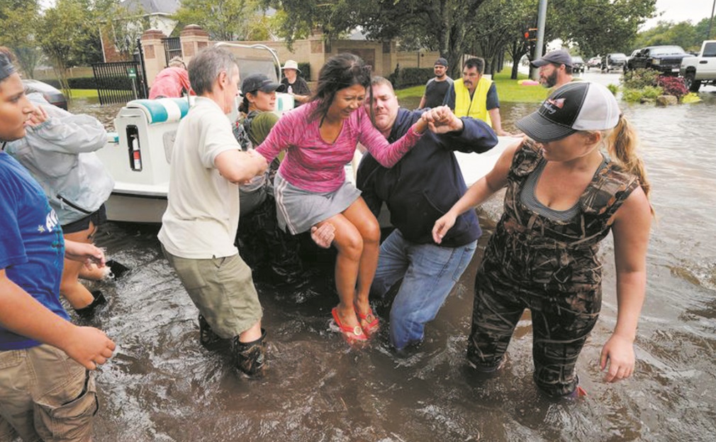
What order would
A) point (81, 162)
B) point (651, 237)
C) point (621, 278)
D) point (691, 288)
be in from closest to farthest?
point (621, 278) → point (81, 162) → point (691, 288) → point (651, 237)

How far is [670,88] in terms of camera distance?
17.5 metres

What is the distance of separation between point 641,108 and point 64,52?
29038mm

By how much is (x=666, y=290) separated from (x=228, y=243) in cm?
400

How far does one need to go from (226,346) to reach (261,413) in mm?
803

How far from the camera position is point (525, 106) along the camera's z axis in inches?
659

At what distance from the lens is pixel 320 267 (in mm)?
4699

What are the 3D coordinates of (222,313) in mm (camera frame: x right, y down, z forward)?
(-769, 526, 2598)

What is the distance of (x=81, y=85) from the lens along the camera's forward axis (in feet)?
102

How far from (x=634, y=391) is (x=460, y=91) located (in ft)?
15.0

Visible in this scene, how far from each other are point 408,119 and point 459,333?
1.71 metres

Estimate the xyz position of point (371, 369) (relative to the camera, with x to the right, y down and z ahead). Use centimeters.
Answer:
(9, 101, 312)

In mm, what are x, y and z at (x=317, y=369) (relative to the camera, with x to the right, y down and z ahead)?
(-271, 1001, 3098)

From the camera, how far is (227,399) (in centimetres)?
281

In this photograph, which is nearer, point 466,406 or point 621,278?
point 621,278

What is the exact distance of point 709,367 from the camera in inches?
126

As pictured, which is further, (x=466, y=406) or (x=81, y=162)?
(x=81, y=162)

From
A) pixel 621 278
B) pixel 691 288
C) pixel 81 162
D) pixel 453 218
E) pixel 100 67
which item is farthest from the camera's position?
pixel 100 67

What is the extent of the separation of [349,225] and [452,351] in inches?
48.6

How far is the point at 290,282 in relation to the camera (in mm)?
4402

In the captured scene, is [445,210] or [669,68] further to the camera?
[669,68]

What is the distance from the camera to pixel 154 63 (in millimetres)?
23016

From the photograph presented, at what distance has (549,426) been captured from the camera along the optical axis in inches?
103
